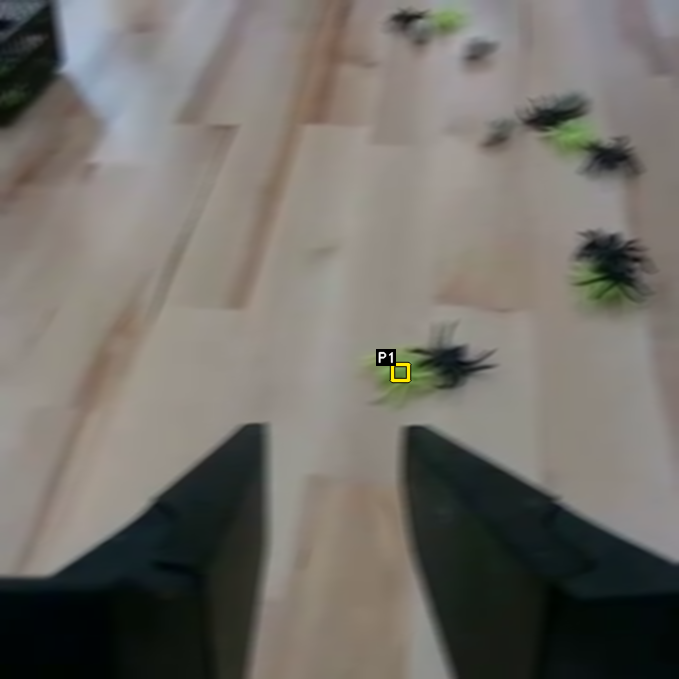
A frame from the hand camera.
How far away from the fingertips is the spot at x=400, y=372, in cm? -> 15.4 cm.
